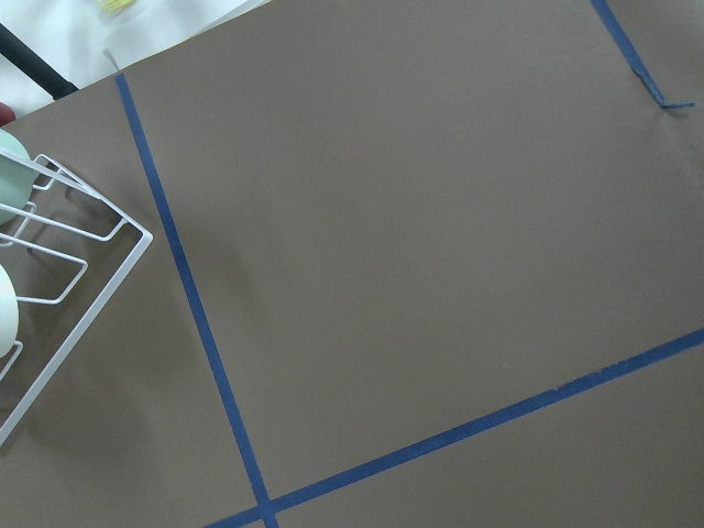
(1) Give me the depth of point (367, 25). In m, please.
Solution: Around 0.439 m.
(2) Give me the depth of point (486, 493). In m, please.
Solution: Around 0.366 m.
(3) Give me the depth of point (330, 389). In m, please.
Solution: Around 0.392 m.
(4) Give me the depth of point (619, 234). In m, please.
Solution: Around 0.383 m.
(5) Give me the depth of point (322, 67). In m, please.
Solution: Around 0.438 m.
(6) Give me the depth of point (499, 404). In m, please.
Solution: Around 0.375 m.
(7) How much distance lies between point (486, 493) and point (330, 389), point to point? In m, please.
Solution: Around 0.134 m.
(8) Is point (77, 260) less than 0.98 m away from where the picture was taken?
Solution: Yes.
